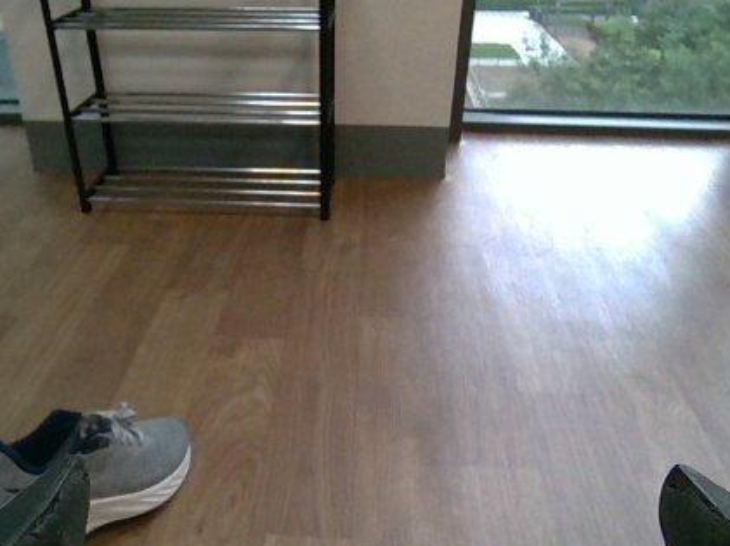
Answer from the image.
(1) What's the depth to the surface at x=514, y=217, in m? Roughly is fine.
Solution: 1.40 m
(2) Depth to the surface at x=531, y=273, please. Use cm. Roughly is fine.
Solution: 119 cm
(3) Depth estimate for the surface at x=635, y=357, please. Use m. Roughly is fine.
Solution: 0.98 m
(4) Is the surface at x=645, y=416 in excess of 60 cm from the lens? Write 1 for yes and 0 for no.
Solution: 1
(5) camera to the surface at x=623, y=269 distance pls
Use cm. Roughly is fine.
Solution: 122 cm
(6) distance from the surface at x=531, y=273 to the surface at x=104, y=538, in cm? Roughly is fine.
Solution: 81 cm
